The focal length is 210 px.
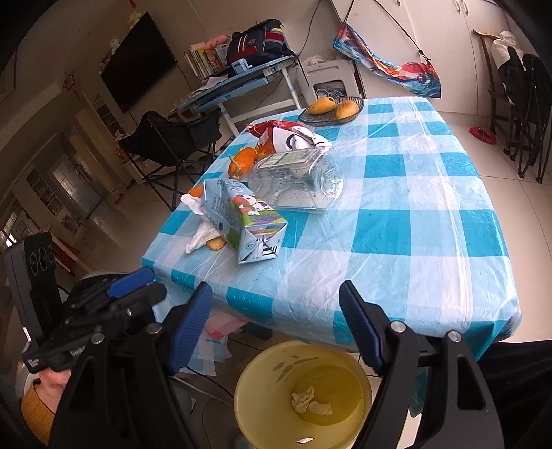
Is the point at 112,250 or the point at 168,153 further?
the point at 112,250

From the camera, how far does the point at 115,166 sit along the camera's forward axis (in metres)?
2.959

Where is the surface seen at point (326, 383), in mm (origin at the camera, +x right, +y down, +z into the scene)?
(119, 358, 398)

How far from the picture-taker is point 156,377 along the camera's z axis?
46 millimetres

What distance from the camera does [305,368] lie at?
1.332 feet

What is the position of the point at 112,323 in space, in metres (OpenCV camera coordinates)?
(-0.116, 0.065, 0.107)

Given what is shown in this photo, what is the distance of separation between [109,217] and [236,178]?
3264mm

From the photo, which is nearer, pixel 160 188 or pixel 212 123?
pixel 212 123

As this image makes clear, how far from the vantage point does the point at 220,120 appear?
1471mm

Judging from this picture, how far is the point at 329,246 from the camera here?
0.628 ft

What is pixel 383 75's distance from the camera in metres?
0.794

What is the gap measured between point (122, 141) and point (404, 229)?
55.98 inches

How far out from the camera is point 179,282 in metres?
0.247

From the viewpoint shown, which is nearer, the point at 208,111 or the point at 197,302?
the point at 197,302

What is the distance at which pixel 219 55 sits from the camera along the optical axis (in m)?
1.091

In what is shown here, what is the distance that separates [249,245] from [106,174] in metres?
4.702

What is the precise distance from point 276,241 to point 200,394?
2.031 feet
